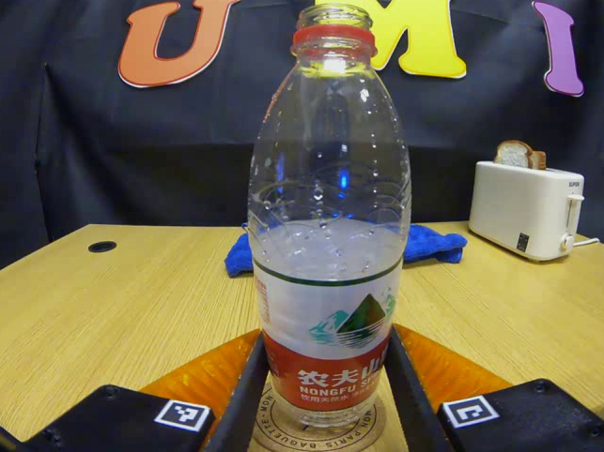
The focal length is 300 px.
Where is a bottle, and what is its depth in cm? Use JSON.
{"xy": [329, 174], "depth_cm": 8.8}
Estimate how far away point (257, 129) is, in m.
0.526
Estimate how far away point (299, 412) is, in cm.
11.8
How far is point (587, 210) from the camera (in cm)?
56.3
